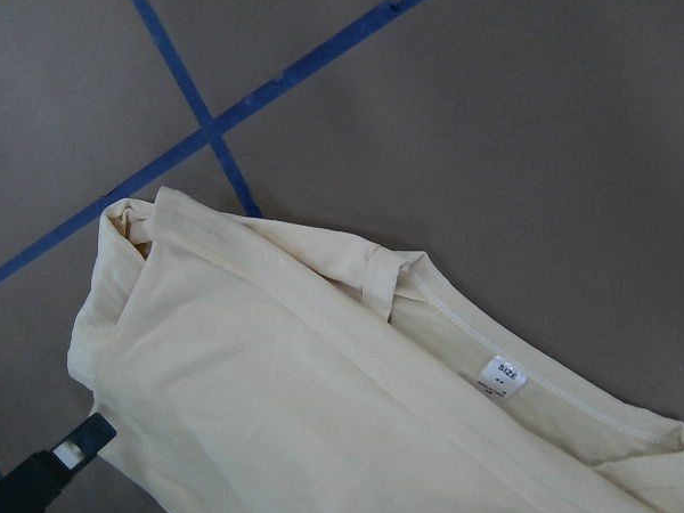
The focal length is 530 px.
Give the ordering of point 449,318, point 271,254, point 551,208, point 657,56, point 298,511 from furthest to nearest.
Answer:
point 298,511
point 271,254
point 449,318
point 551,208
point 657,56

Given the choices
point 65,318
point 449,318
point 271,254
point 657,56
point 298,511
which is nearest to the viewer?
point 657,56

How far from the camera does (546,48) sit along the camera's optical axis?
238mm

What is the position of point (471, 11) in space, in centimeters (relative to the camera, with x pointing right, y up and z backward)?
(6.0, 11.3, -24.5)

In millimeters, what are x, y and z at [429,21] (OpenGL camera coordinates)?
(42, 112, -252)

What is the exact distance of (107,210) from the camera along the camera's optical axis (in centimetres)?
33.7

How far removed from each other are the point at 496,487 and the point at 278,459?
5.41 inches

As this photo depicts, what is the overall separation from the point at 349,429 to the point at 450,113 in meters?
0.196

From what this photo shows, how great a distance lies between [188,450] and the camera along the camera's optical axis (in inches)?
14.38

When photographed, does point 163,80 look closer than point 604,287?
No

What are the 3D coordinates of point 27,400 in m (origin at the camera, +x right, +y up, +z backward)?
(-0.268, -0.123, -0.448)

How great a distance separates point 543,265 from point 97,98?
285mm

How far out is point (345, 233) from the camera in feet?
0.973

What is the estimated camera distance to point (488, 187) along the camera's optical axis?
0.264 m

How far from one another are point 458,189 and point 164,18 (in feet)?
0.634

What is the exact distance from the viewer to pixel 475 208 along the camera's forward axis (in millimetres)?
269

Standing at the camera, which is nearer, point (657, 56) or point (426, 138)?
point (657, 56)

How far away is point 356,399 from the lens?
0.320m

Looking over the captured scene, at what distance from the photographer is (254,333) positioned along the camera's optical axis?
332mm

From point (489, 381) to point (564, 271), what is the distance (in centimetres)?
7.4

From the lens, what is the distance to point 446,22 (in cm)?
25.0

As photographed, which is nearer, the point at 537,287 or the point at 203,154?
the point at 537,287

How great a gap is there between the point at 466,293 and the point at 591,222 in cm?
7.1
